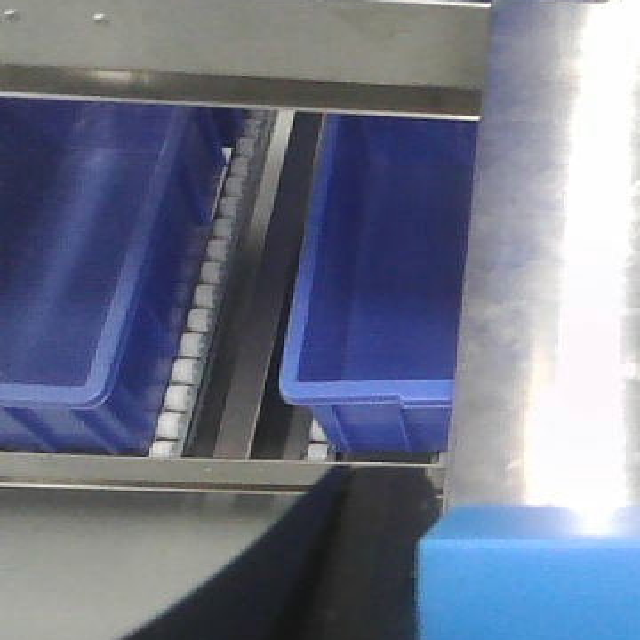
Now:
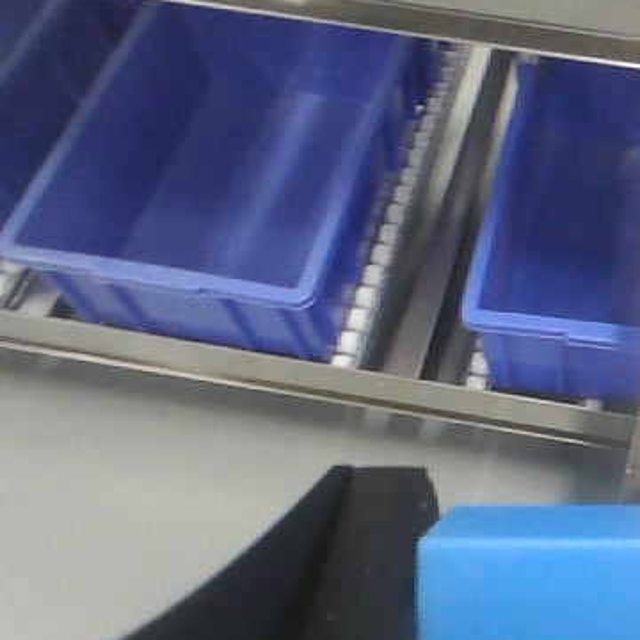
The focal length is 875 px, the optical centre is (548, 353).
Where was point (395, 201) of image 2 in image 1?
[204, 262]
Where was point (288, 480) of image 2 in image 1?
[125, 582]
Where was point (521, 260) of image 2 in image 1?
[350, 313]
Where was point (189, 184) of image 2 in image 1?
out of view
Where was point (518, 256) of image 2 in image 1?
[346, 310]
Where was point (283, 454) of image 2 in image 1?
[117, 552]
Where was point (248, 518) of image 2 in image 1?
[81, 632]
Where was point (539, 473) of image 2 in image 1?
hidden
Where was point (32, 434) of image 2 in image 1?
out of view
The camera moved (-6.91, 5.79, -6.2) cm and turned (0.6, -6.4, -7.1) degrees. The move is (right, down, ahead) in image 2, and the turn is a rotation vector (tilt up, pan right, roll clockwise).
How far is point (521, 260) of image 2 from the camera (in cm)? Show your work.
In image 1: (350, 313)
Lens distortion: small
With the camera's turn undone = (350, 313) rotated by (-0.6, 6.4, 7.1) degrees = (456, 305)
Shift in x = 456 - 521 = -65 px
Pixels from centre = 456 - 548 = -92 px
Depth = (focal length × move right - pixels from centre × move ahead) / shift = (875 × (-6.91) - (-92) × (-6.2)) / (-65) = (-6046.25 - 570.4) / (-65) = -6616.65 / (-65) = 101.8 cm
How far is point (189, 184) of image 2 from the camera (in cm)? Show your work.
In image 1: out of view, so can't triangulate
Estimated depth ≈ 112.4 cm
